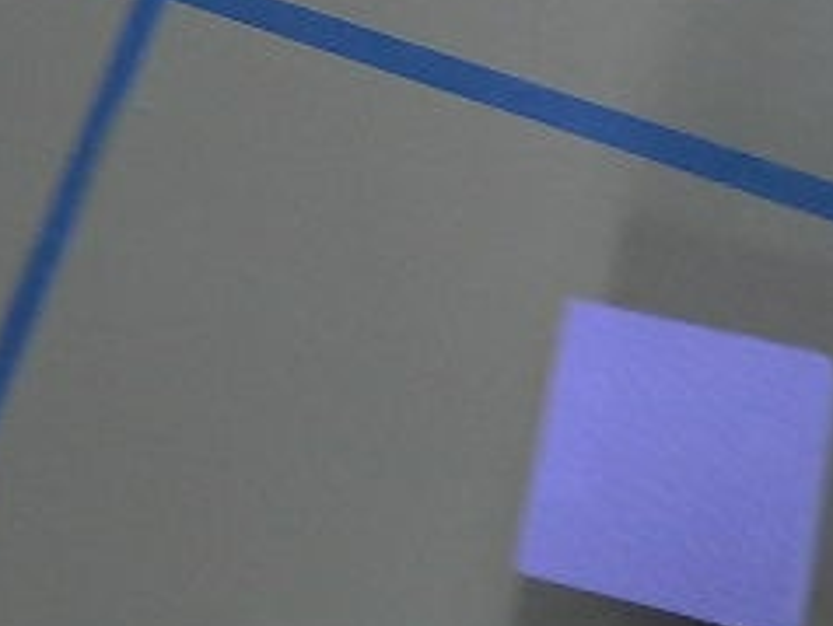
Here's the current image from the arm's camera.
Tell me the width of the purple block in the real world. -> 6.2 centimetres.
